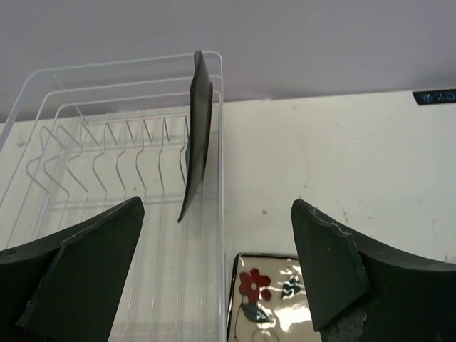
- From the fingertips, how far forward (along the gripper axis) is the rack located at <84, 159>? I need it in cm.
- Only counting the approach direction, the rack located at <84, 159> is forward of the fingertip plane by 24.3 cm.
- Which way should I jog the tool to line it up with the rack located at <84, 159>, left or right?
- Compared with the jaws, the rack located at <84, 159> is off to the left.
